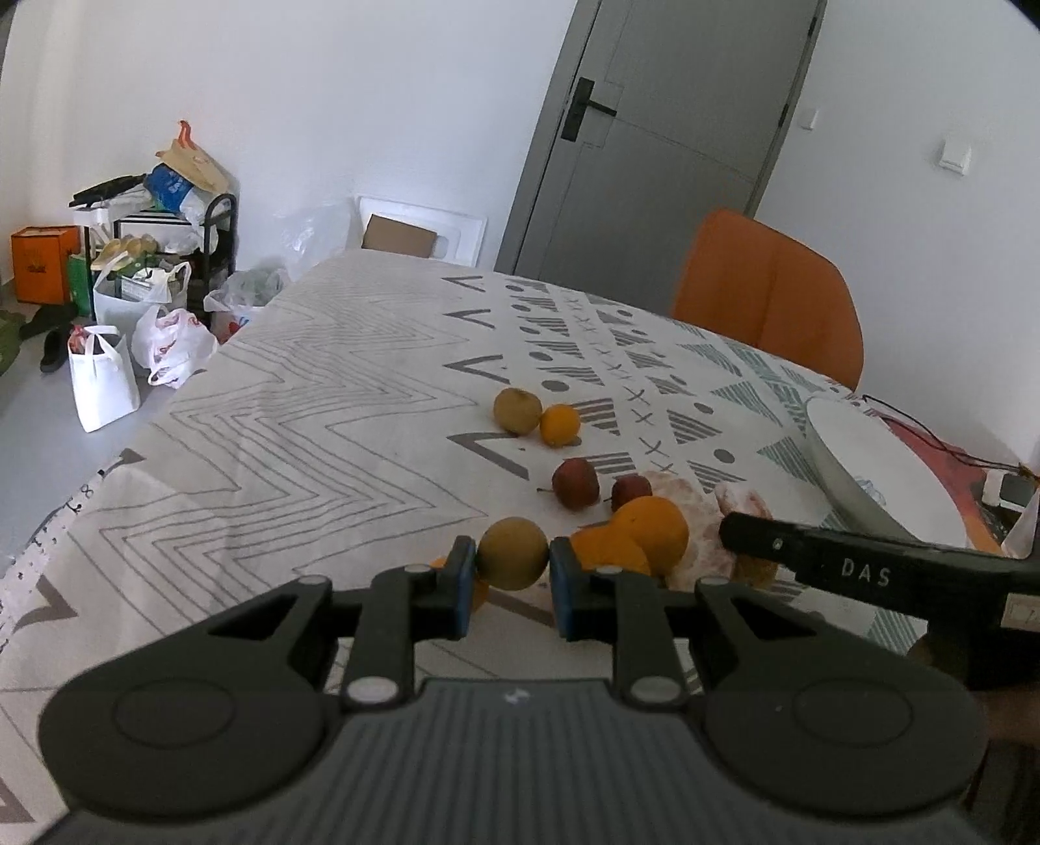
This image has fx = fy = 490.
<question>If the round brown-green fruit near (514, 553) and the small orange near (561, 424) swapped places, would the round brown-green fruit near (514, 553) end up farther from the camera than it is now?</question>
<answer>yes</answer>
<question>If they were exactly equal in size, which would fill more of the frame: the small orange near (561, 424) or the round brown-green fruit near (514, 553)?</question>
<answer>the round brown-green fruit</answer>
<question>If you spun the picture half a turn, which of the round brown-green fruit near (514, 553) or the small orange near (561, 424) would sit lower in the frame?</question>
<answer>the small orange</answer>
